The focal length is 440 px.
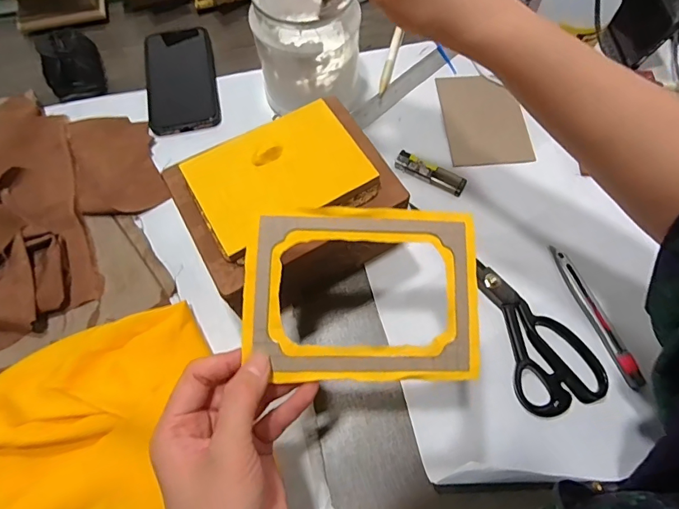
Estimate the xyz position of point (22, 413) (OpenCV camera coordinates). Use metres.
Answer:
(-0.252, 0.126, 0.374)

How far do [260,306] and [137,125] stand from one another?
0.362m

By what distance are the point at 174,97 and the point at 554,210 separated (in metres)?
0.467

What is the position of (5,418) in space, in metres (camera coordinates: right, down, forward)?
(-0.264, 0.129, 0.373)

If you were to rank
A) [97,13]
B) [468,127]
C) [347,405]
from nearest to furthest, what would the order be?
[347,405] < [468,127] < [97,13]

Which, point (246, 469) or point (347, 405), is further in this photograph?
point (347, 405)

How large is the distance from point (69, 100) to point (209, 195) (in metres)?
0.329

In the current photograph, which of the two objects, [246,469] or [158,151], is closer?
[246,469]

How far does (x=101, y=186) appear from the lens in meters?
0.496

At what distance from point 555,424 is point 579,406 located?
3.0 centimetres

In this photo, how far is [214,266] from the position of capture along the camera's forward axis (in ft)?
1.186

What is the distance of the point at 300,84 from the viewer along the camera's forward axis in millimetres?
471

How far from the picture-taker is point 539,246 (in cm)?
45.6

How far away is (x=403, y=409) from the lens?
40.0 cm

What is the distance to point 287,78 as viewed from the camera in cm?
47.0

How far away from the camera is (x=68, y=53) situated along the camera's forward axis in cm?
53.6

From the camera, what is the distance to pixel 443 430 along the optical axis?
1.286ft

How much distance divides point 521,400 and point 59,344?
416mm

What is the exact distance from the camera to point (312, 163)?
37.5cm

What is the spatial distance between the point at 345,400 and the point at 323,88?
0.323 m

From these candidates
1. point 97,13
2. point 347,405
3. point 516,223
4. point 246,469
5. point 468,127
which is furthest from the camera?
point 97,13

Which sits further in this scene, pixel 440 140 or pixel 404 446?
pixel 440 140

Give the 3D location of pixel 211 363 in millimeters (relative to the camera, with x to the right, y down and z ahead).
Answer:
(-79, 67, 283)
